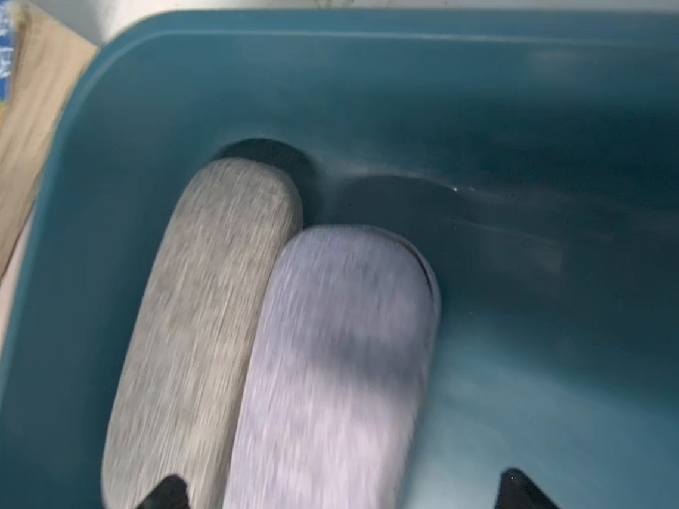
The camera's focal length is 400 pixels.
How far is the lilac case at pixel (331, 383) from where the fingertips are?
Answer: I'd put it at 1.6 inches.
